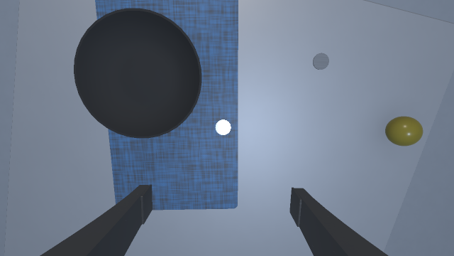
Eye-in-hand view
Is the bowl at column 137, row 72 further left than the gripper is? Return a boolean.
True

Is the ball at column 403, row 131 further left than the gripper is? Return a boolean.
False

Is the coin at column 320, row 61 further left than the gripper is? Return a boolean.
False

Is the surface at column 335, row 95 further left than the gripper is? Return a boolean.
False

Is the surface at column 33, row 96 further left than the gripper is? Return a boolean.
True

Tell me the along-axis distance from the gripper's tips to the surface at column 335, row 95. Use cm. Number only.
22.0

